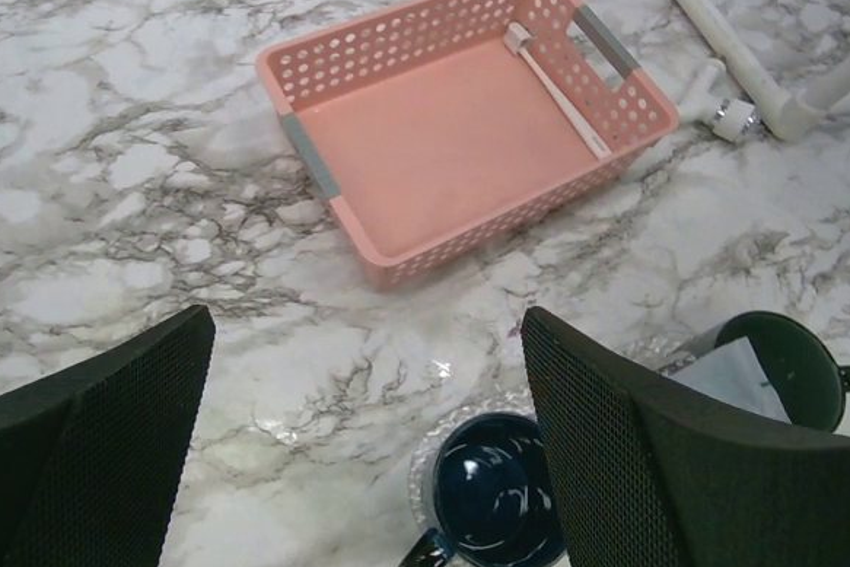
Prompt: How far must the end effector move forward until its tips are level with the green mug at [811, 385]?
Response: 10 centimeters

Prompt: How much space is there between your fingertips and the tray at [435, 145]?
Response: 40 centimeters

Prompt: Give the lateral move that would center the gripper on the green mug at [811, 385].
Response: Right: 30 centimeters

